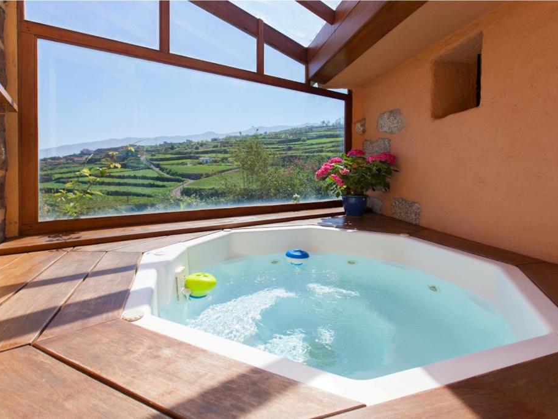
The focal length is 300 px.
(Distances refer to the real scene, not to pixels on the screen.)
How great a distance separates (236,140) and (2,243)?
190 cm

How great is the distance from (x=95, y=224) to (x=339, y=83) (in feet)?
8.84

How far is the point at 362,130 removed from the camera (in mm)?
3377

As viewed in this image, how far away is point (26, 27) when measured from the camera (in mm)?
2001

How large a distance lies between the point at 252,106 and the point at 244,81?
241 mm

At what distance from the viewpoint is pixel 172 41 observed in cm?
251

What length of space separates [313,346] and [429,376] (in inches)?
26.2

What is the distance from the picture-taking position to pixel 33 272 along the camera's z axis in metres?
1.42

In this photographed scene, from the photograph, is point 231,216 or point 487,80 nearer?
point 487,80

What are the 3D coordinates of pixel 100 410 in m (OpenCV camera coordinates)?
(-0.35, 0.39, 0.60)

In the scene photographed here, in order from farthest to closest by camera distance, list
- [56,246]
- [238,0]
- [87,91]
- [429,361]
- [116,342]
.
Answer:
[238,0] → [87,91] → [56,246] → [429,361] → [116,342]

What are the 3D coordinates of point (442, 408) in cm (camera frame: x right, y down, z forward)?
(32, 39, 59)

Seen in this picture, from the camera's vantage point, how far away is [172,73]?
2575 millimetres

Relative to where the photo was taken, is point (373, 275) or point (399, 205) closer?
point (373, 275)

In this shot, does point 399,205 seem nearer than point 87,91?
No

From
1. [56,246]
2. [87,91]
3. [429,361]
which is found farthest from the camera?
[87,91]

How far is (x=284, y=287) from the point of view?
6.18 feet

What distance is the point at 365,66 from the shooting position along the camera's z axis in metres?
2.76

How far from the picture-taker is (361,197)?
284cm

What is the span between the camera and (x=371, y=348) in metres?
1.27

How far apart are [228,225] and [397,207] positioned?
5.25ft

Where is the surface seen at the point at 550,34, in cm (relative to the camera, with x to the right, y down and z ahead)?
(140, -90, 151)

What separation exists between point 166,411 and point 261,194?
8.41ft
